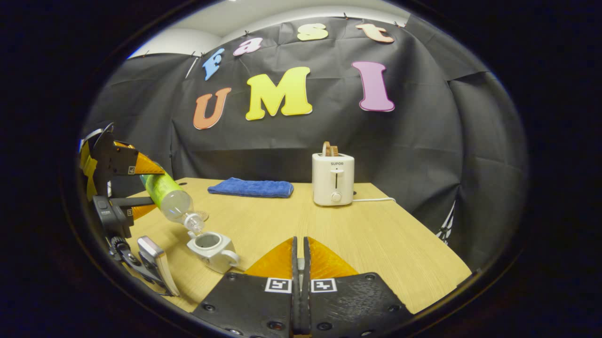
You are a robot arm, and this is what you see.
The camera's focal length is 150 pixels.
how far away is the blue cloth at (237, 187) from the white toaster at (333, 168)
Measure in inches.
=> 15.9
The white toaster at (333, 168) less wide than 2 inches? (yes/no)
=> no
